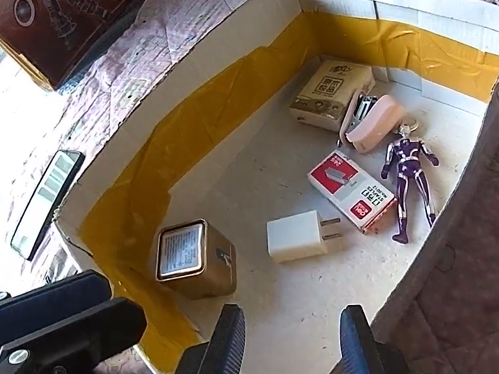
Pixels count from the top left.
**Question:** The red staple box @ (351, 189) stays where it is. Does the gold tin @ (190, 258) need to move up or down in the image to get there?
1) up 2) down
**Answer:** 1)

**Question:** From what you can see, is the red staple box @ (351, 189) narrow enough to fit between fingers opened to 1.8 centimetres?
1) No 2) Yes
**Answer:** 1)

**Question:** When the gold tin @ (190, 258) is moved to the white charger, does it go right or left in the photo?
1) left 2) right
**Answer:** 2)

**Question:** Taking the gold tin @ (190, 258) as reference, does the red staple box @ (351, 189) lie to the right or left of it in the picture?
1) left 2) right
**Answer:** 2)

